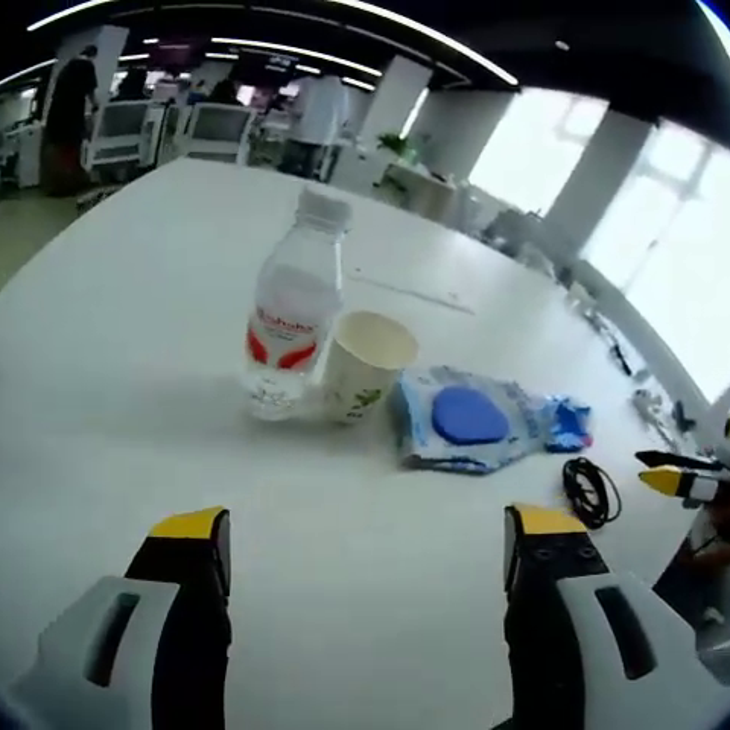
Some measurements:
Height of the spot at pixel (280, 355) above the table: 7.5 cm
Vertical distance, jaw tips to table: 10.2 cm
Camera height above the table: 21.9 cm
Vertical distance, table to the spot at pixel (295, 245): 14.6 cm
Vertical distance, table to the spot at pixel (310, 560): 0.0 cm
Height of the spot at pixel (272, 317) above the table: 10.2 cm
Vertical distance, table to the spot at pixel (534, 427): 2.0 cm
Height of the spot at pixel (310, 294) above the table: 12.2 cm
